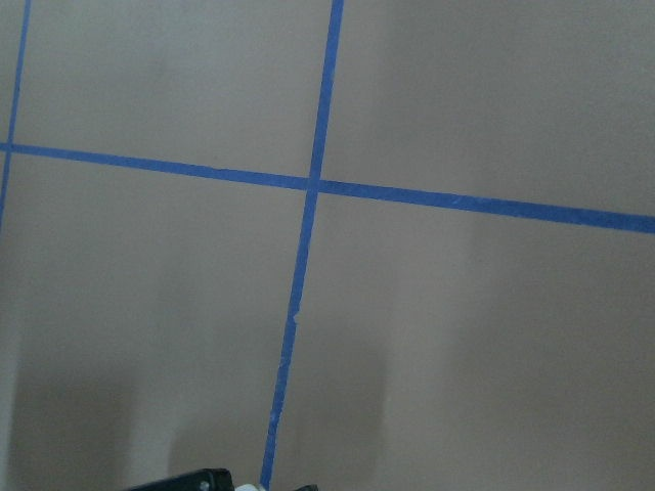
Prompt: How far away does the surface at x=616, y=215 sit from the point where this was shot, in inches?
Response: That's 10.4 in.

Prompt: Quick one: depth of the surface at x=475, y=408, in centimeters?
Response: Maybe 30.0 cm.

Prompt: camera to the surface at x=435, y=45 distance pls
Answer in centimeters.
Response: It's 31.1 cm away.

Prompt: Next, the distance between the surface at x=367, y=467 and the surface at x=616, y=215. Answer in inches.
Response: About 9.1 in apart.

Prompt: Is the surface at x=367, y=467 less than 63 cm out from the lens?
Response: yep

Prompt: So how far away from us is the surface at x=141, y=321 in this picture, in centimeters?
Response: The camera is 43.0 cm from the surface at x=141, y=321.

